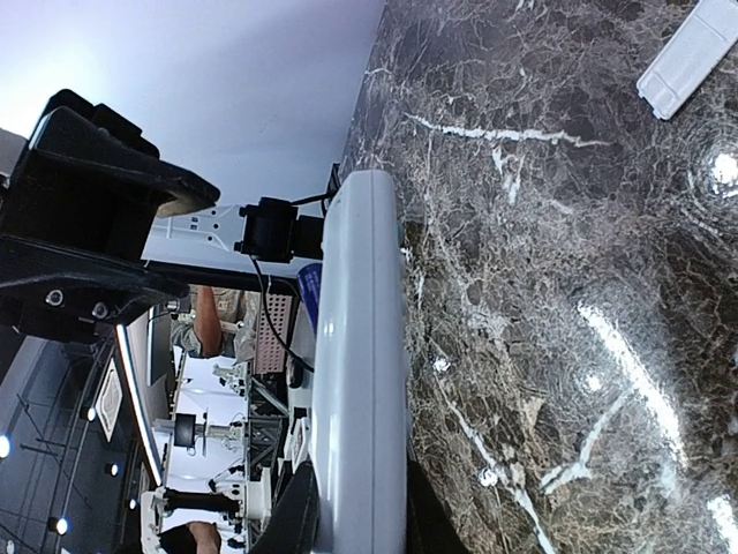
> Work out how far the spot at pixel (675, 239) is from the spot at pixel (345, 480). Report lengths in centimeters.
About 13.0 centimeters, straight-line.
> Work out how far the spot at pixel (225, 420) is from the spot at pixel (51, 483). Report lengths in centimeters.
About 242.8 centimeters, straight-line.
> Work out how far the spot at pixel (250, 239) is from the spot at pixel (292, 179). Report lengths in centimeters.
About 26.0 centimeters, straight-line.
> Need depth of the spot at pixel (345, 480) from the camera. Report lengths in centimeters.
I'd estimate 6.6 centimeters.
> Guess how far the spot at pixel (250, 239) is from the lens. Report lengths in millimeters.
Close to 509 millimeters.
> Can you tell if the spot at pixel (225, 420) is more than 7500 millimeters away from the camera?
nope
